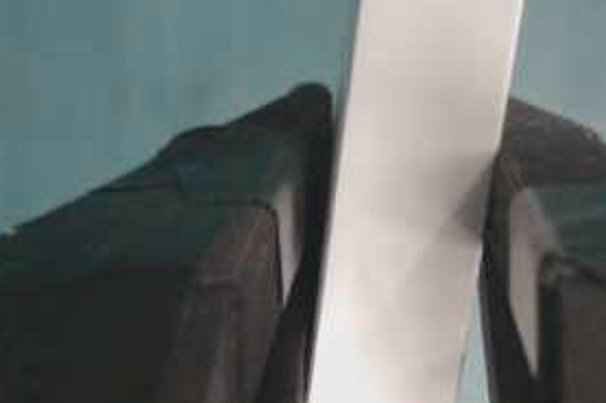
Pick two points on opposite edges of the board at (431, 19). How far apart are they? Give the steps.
Physical size ≈ 1.4 cm
Opposite edges: (358, 10), (518, 31)
Apparent size = sqrt((518 - 358)^2 + (31 - 10)^2) = 161 px
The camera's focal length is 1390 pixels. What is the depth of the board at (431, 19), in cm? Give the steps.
Distance = focal length * physical size / apparent size = 1390 * 1.4 / 161 = 12.1 cm
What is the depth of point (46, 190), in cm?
44.9
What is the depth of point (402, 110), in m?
0.126
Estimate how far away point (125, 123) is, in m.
0.443
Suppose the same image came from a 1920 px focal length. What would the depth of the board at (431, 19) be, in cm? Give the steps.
Distance = focal length * physical size / apparent size = 1920 * 1.4 / 161 = 16.7 cm
